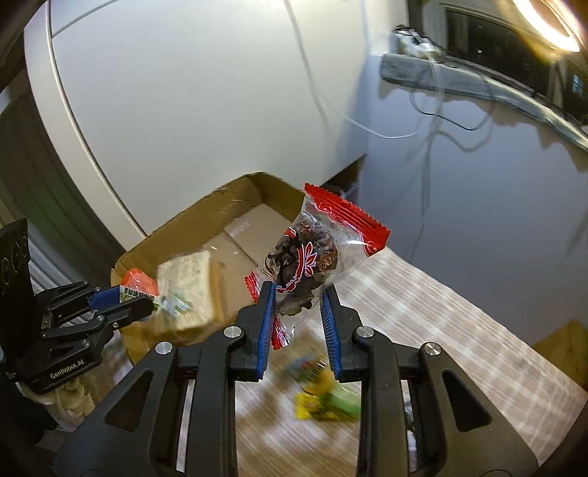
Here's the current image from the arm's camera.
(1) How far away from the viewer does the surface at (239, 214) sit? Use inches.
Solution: It's 12.8 inches away.
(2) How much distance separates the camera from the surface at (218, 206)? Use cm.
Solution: I'd say 30.1 centimetres.
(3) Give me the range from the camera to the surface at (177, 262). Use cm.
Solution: Depth: 24.1 centimetres.
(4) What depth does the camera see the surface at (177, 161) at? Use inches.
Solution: 11.3 inches.
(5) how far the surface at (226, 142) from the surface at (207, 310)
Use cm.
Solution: Around 25.8 centimetres, point to point.
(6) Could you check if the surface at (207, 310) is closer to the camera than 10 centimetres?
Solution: Nope
